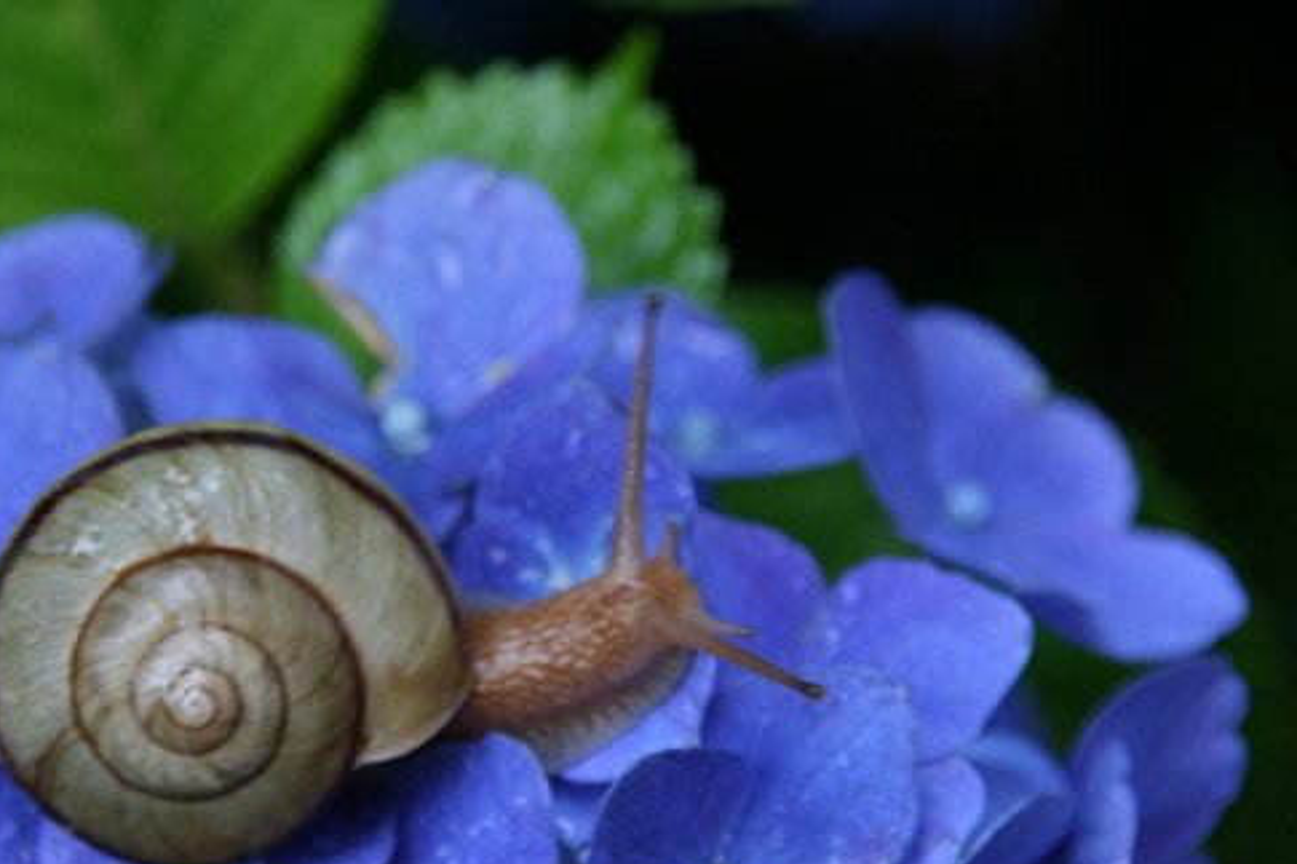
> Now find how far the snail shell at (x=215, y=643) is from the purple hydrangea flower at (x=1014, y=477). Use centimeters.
about 7.6cm
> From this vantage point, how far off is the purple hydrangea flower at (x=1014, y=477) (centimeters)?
about 32.2cm
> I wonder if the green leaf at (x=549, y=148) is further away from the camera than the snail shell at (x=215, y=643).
yes
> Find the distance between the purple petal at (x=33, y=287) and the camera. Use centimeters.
about 31.3cm
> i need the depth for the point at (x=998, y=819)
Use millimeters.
about 279mm
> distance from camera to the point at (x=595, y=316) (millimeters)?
about 303mm
